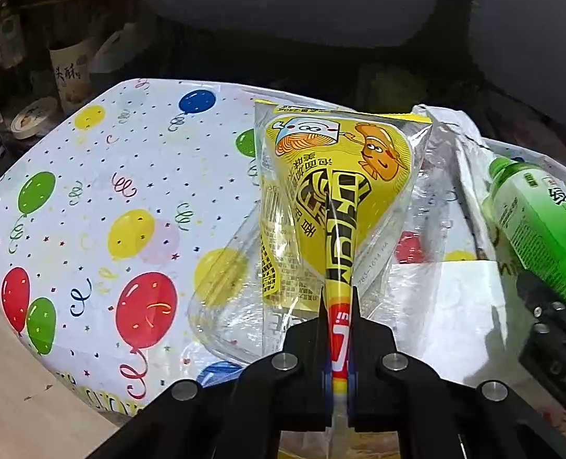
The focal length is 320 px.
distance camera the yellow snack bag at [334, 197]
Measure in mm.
108 mm.
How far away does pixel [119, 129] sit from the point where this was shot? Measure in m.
0.311 m or so.
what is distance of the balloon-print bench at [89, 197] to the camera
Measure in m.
It's about 0.246 m away.
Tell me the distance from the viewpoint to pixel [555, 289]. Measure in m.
Roughly 0.133 m.
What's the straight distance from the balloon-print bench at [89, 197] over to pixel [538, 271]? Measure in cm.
My estimate is 34.8 cm.
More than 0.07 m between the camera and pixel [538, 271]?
yes
